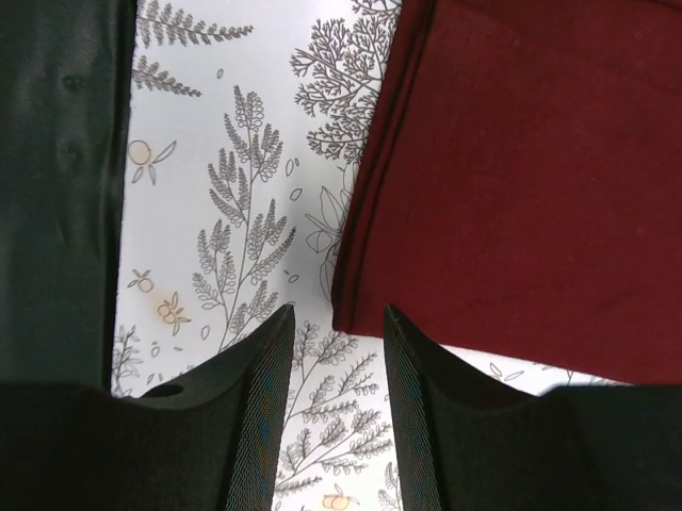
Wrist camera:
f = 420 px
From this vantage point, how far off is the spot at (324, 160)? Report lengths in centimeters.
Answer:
roughly 15.6 cm
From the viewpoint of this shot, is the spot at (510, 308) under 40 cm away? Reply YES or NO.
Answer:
YES
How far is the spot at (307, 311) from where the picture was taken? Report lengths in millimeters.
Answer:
roughly 176 mm
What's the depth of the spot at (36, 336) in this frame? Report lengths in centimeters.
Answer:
roughly 17.2 cm
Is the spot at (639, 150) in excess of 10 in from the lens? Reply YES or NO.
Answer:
NO
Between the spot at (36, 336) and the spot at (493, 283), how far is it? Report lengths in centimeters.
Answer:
roughly 19.2 cm
